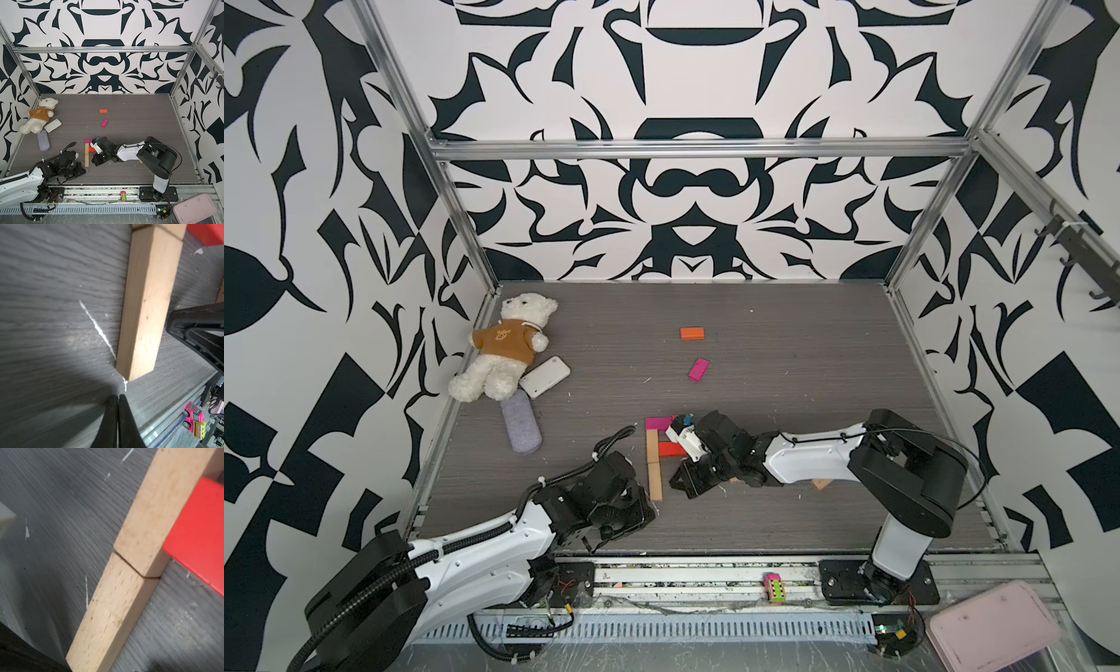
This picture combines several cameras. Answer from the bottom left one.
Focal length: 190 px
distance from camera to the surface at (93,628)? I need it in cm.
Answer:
Roughly 10.5cm.
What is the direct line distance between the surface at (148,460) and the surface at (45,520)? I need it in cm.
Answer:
Roughly 10.6cm.
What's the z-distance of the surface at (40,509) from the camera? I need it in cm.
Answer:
Roughly 17.9cm.
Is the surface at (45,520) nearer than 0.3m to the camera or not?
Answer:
Yes.
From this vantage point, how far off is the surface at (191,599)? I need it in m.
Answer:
Roughly 0.079m.
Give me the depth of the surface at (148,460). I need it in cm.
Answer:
Roughly 9.9cm.
